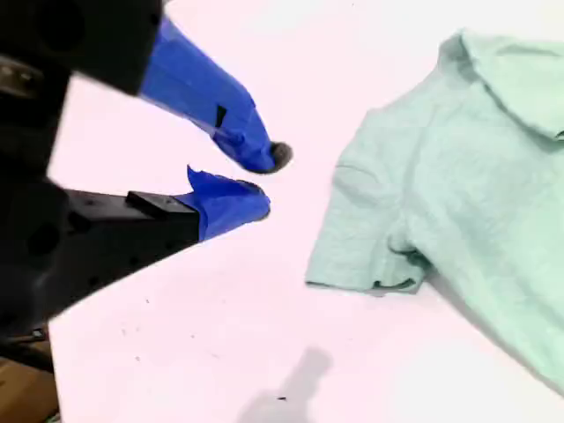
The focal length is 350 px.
If you measured straight from the point at (429, 280) to the point at (403, 293) with a ruler, what would you get (millimetres)?

12 mm or so.

What is the depth value of the point at (429, 280) (millimetres)?

Its depth is about 148 mm.

Report the depth value at the point at (403, 293). I need it in millimetres.

Depth: 153 mm.

camera to the point at (411, 272) distance pls
I need it in millimetres.

Estimated at 149 mm.

